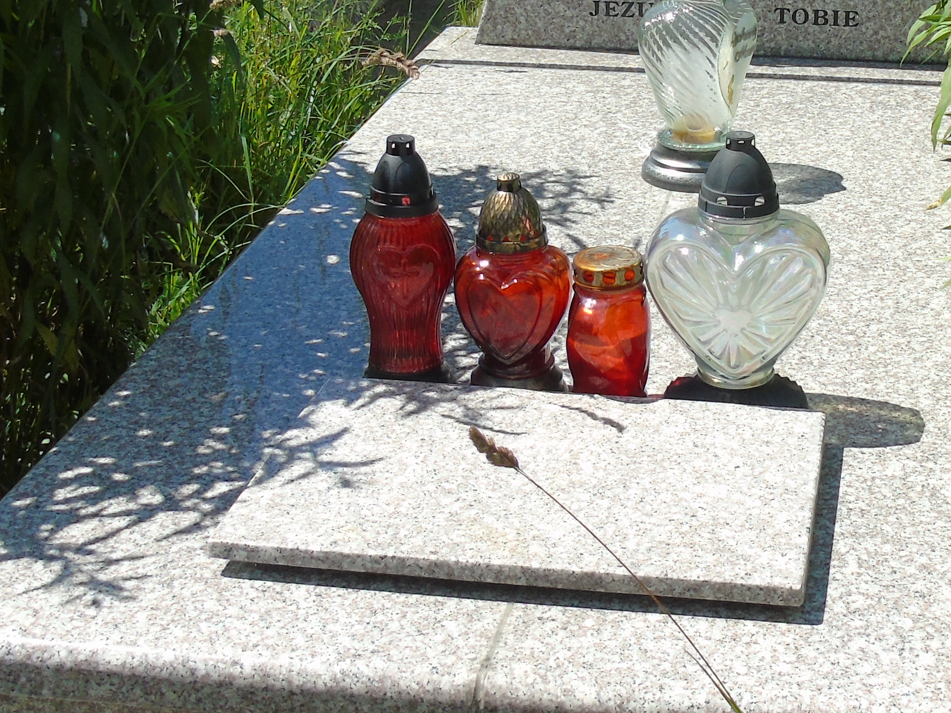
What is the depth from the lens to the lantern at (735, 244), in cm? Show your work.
Opposite edges: (816, 222), (697, 373)
Actual size across the view: about 18.6 cm
Size in the image = sqrt((816 - 697)^2 + (373 - 222)^2) = 192 px
Focal length: about 1830 px
Depth = focal length * actual size / size in the image = 1830 * 18.6 / 192 = 177.3 cm
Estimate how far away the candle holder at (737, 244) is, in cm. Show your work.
Opposite edges: (817, 224), (699, 377)
Actual size across the view: about 18.7 cm
Size in the image = sqrt((817 - 699)^2 + (377 - 224)^2) = 193 px
Depth = focal length * actual size / size in the image = 1830 * 18.7 / 193 = 177.3 cm
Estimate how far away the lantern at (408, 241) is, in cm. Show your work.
Opposite edges: (402, 135), (402, 378)
Actual size across the view: about 24.0 cm
Size in the image = 378 - 135 = 243 px
Depth = focal length * actual size / size in the image = 1830 * 24.0 / 243 = 180.7 cm
